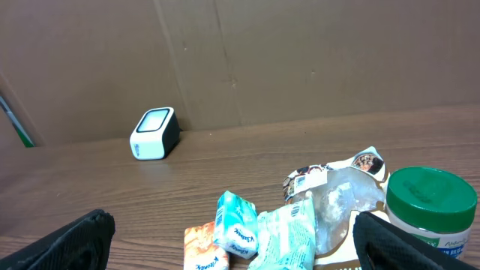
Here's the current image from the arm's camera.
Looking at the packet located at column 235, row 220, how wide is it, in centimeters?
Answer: Approx. 5.4 cm
